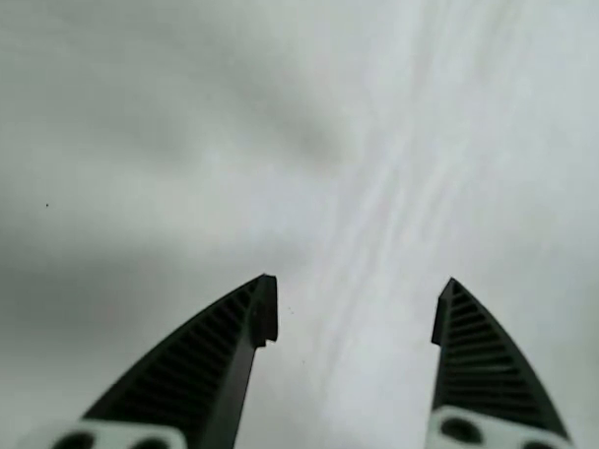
pixel column 594, row 133 depth estimate: 14.8cm
pixel column 354, row 365 observed depth: 19.3cm
pixel column 320, row 281/pixel column 95, row 127 farther from lens: Pixel column 320, row 281
